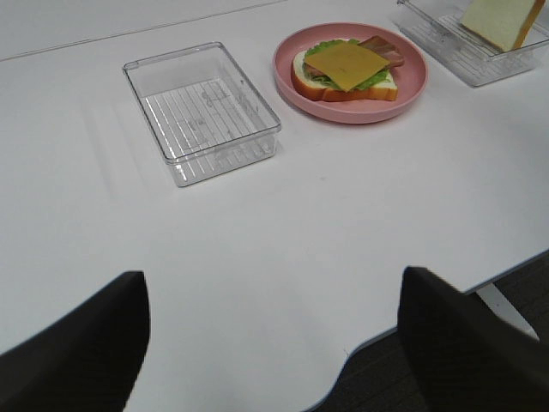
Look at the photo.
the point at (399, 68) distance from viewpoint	23.9 inches
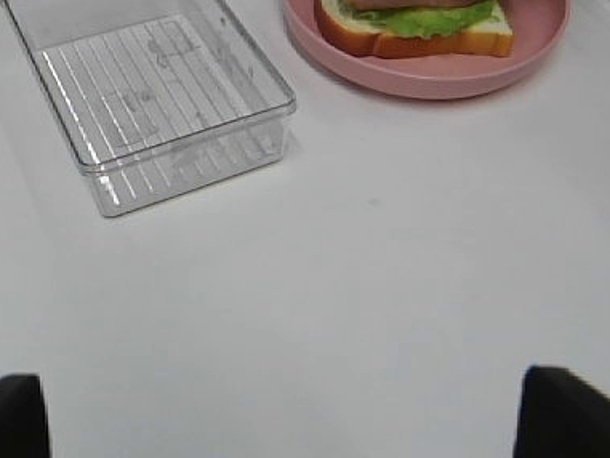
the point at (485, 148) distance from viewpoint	20.4 inches
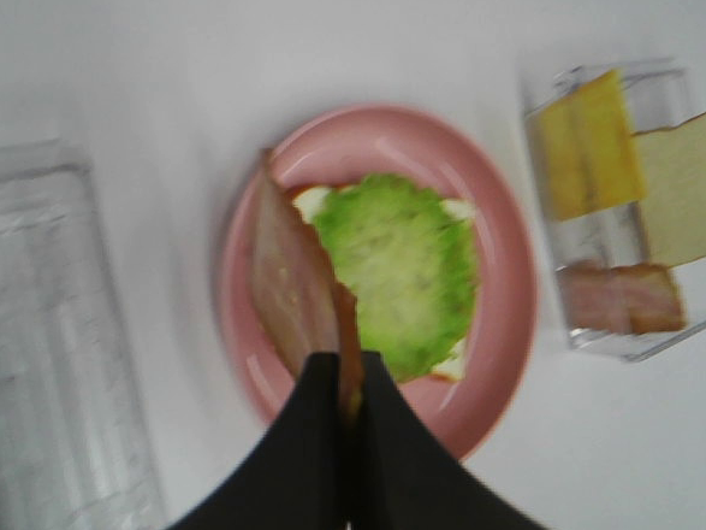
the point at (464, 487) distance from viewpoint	2.9 inches
